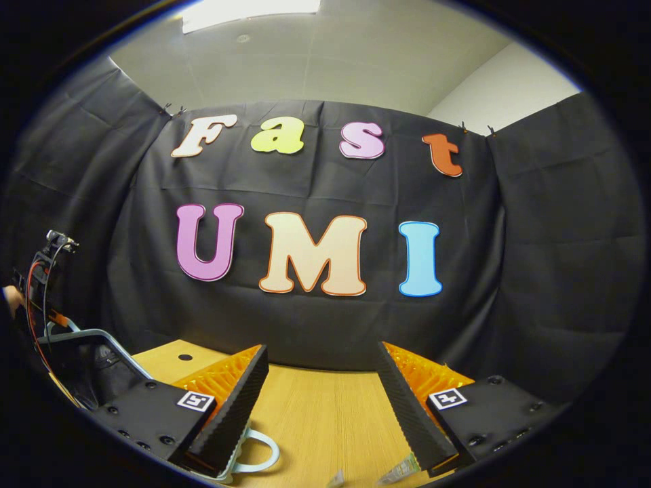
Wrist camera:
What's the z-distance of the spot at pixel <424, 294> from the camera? 0.718 m
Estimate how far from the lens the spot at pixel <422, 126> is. 0.858 m
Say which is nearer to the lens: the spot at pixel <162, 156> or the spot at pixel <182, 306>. the spot at pixel <182, 306>
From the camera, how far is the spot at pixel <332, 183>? 0.778 m
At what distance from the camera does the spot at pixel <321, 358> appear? 0.658 m
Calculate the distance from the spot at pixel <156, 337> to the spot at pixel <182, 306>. 0.250 m
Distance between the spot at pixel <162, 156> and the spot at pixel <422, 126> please 1.275 m
